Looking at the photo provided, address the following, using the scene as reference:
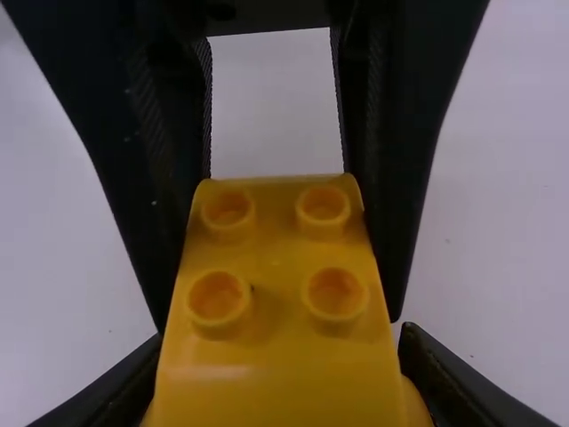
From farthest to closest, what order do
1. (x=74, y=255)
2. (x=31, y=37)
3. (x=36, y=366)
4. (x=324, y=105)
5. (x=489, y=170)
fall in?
(x=324, y=105), (x=489, y=170), (x=74, y=255), (x=36, y=366), (x=31, y=37)

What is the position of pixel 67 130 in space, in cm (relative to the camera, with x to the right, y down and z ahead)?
(-11.8, -4.7, 18.6)

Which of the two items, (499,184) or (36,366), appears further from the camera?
(499,184)

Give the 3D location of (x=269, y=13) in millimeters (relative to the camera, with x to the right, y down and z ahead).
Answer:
(-4, -53, 90)

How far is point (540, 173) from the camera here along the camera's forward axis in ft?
0.50

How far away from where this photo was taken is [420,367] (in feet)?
0.25

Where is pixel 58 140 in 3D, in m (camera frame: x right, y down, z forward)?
(-0.118, -0.040, 0.180)

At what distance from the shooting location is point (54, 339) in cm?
11.0

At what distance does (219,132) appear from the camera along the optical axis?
0.590 feet

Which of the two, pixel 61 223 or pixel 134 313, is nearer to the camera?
pixel 134 313

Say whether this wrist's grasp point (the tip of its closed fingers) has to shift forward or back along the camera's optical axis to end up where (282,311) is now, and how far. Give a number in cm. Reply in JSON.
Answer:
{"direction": "back", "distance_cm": 4.0}

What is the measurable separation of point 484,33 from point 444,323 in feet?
0.77

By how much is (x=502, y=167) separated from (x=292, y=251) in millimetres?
137

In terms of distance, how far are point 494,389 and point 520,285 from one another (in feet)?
0.23

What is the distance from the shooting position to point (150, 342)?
8.1cm

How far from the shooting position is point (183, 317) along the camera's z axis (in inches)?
2.16

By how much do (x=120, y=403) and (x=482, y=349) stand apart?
0.10 m

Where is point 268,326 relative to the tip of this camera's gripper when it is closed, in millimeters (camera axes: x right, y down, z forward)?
(-3, -18, -42)

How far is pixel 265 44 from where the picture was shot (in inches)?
9.73

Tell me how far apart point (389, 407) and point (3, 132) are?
0.747 ft

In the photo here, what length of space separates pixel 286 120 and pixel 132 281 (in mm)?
111

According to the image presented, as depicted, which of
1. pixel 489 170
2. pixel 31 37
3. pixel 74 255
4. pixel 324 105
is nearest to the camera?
pixel 31 37

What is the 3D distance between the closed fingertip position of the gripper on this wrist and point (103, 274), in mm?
74

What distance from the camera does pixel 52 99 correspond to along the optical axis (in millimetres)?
208

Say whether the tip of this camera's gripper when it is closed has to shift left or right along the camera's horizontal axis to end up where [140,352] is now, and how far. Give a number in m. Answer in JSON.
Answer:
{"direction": "left", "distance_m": 0.033}

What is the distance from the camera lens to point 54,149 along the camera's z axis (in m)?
0.17

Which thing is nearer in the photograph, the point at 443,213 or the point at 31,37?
the point at 31,37
